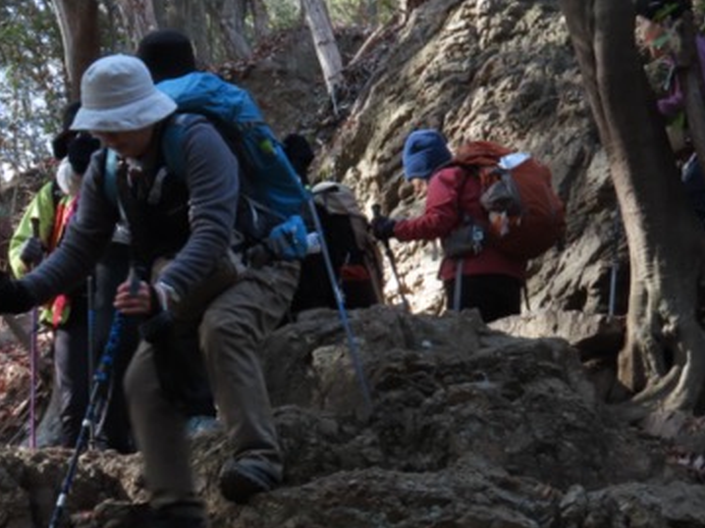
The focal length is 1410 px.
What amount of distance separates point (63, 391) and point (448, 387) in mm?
2370

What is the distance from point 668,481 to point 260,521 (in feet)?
5.99

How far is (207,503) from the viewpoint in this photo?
18.4ft

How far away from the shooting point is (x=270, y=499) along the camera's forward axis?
5.44 meters

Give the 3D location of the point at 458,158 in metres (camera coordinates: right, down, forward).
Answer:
(0.65, -0.65, 8.69)

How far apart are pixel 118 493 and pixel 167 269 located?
1.30 meters

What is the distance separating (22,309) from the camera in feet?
18.5

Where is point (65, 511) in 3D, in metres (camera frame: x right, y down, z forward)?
(-1.20, 1.04, 5.89)

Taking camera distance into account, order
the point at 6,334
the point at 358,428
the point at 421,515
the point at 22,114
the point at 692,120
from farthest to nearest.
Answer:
the point at 22,114, the point at 6,334, the point at 692,120, the point at 358,428, the point at 421,515

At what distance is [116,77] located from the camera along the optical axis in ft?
17.8

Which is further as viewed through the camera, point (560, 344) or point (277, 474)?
point (560, 344)

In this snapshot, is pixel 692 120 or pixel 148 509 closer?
pixel 148 509

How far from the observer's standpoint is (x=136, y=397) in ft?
18.2

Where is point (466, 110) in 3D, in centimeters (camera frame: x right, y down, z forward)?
(94, -126, 1166)

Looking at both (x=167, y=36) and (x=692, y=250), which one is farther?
(x=692, y=250)

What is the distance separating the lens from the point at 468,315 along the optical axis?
7.70 meters

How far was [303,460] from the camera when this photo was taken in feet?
19.8

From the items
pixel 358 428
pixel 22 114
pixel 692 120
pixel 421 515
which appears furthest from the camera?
pixel 22 114

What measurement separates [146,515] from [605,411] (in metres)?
2.76

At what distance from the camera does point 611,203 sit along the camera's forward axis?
989cm

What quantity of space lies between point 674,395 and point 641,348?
0.51 meters

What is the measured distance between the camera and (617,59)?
8.23 m

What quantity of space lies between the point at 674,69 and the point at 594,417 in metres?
2.54
